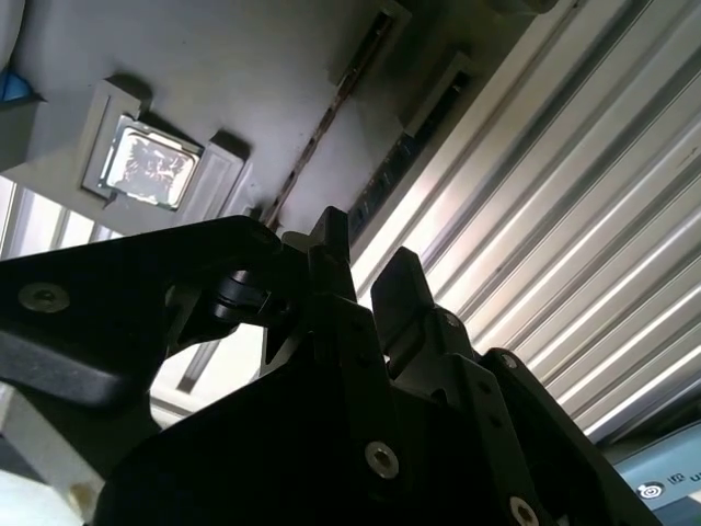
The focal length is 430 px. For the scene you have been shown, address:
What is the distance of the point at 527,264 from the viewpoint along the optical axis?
23.6cm

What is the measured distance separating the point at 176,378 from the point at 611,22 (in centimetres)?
30.1

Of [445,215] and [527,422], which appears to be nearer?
[527,422]

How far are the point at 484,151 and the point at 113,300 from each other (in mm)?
178

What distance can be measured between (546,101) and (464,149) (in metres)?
0.040

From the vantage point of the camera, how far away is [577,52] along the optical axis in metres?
0.183

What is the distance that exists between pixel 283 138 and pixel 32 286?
0.469 ft

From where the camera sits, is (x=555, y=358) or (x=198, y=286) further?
(x=555, y=358)

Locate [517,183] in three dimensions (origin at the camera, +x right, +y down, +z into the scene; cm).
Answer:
(8.3, -3.9, 21.3)

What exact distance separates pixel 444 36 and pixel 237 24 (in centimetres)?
8.4

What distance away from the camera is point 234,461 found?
61mm

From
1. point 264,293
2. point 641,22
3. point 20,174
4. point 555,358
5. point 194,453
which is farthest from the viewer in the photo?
point 555,358

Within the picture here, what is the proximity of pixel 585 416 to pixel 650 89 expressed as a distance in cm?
21.4

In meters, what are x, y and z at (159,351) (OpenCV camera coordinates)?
(-0.031, 0.014, 0.070)

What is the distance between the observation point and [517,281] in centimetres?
24.1

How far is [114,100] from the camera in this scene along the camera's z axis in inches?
7.06

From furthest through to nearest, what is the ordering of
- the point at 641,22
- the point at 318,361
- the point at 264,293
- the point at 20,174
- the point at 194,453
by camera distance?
the point at 20,174 → the point at 641,22 → the point at 264,293 → the point at 318,361 → the point at 194,453

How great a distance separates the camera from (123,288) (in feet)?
0.250

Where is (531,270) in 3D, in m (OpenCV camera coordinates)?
(0.100, 0.004, 0.238)

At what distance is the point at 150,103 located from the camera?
0.617 ft

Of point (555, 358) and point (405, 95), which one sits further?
point (555, 358)

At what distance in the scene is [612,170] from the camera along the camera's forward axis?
209mm

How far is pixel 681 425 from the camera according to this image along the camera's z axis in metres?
0.296
